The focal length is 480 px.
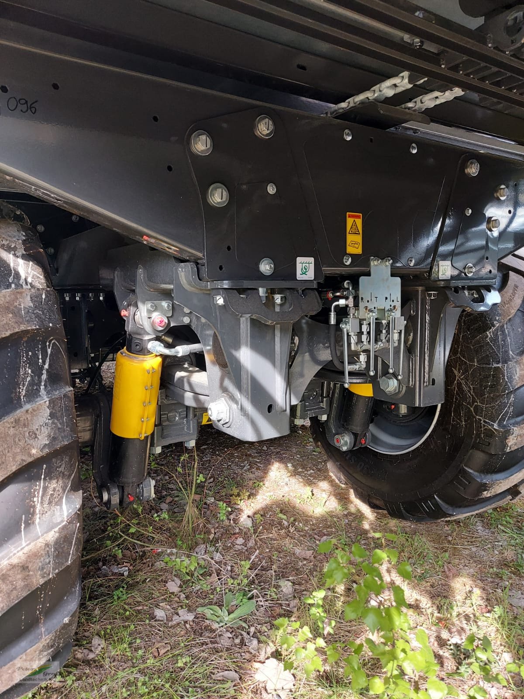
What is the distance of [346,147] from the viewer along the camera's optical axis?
150cm

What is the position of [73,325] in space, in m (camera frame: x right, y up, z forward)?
(-0.92, 0.12, 2.31)

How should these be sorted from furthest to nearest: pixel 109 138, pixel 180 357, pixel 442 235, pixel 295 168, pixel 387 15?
pixel 180 357 > pixel 442 235 > pixel 295 168 > pixel 109 138 > pixel 387 15

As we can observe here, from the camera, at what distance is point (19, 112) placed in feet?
3.38

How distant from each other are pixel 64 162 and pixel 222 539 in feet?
6.50

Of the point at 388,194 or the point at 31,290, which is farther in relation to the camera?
the point at 388,194

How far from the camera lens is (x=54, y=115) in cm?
107

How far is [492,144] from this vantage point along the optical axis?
1888 mm

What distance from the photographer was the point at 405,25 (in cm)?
100

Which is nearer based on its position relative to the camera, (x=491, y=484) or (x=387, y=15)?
(x=387, y=15)

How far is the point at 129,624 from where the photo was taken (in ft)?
6.20

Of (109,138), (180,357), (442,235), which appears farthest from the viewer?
(180,357)

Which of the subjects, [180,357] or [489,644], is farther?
[180,357]

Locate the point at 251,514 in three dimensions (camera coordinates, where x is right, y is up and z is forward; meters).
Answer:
(-0.06, -0.94, 2.71)

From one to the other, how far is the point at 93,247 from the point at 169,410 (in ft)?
2.80

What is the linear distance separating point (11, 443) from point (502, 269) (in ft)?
6.54

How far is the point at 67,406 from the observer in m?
1.24

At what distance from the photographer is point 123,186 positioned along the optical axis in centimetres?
117

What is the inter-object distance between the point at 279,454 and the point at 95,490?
134cm

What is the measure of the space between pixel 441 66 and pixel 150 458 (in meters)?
2.78

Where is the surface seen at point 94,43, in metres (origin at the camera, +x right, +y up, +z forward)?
(-0.39, 0.72, 1.12)

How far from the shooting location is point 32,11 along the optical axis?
100 cm

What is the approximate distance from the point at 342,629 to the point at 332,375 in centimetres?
104
